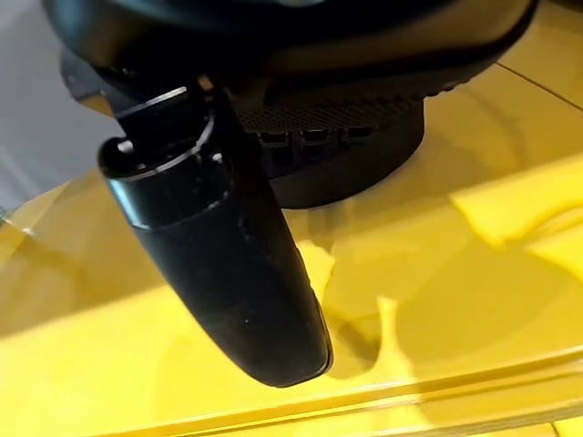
- Is the spot at pixel x=553, y=419 further back in the scene than the spot at pixel x=437, y=254?
- No
- Is the spot at pixel x=494, y=193 further back in the scene than the spot at pixel x=535, y=343?
- Yes
- Is the spot at pixel x=335, y=254 further back in the scene than the spot at pixel x=241, y=364?
- Yes
